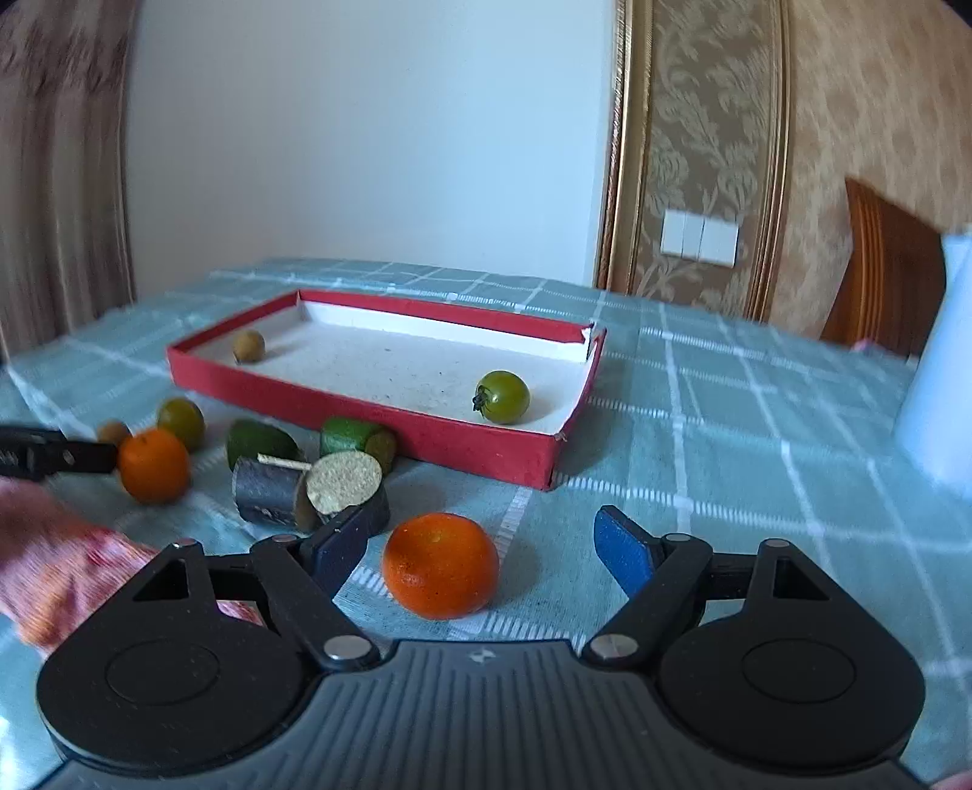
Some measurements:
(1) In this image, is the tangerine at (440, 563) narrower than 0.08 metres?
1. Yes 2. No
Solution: 1
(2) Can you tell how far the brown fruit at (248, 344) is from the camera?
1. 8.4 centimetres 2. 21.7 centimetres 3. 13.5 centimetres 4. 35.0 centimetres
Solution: 4
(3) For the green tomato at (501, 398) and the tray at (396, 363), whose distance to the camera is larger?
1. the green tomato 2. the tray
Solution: 2
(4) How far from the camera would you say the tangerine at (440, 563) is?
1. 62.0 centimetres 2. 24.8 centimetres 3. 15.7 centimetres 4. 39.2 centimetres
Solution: 3
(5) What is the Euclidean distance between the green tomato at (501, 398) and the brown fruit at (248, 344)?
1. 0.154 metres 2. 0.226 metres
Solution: 2
